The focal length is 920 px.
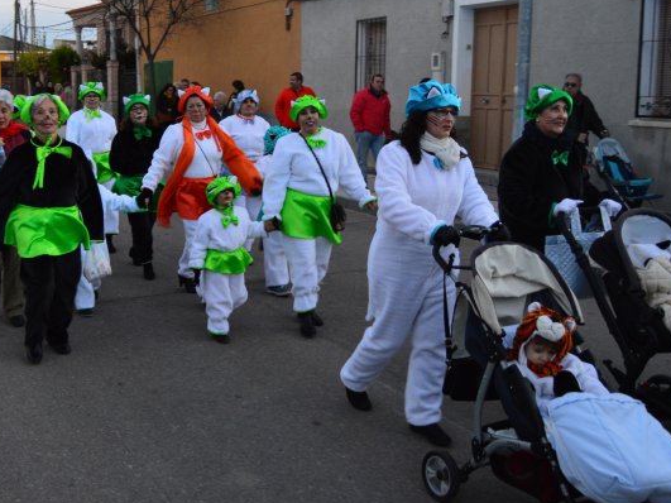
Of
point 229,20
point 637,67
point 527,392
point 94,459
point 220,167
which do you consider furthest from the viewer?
point 229,20

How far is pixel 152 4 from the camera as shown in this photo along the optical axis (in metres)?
26.6

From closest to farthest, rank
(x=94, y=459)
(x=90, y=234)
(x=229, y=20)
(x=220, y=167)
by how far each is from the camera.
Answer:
(x=94, y=459)
(x=90, y=234)
(x=220, y=167)
(x=229, y=20)

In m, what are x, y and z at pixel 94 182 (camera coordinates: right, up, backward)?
(-1.74, 0.50, -6.59)

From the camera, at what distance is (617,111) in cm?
1241

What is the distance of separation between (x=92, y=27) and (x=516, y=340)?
40350 millimetres

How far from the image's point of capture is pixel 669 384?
4612 millimetres

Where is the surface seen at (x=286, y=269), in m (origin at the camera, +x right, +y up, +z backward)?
(-0.44, -0.16, -8.14)

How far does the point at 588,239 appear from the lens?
198 inches

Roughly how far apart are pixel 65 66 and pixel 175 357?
38.2m

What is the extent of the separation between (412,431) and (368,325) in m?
2.29

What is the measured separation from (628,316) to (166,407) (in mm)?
2634

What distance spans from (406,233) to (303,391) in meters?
1.58

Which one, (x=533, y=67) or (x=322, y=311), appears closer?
(x=322, y=311)

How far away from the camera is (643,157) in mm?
12075

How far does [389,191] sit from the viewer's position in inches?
182

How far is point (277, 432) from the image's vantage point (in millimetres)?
4984

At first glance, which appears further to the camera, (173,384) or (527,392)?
(173,384)

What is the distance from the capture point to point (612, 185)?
10653 mm

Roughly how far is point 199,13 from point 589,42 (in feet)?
51.4

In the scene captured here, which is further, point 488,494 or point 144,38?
point 144,38

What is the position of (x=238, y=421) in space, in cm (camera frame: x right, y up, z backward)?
(-55, -95, -515)

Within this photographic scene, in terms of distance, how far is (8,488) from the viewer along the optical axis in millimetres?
4264
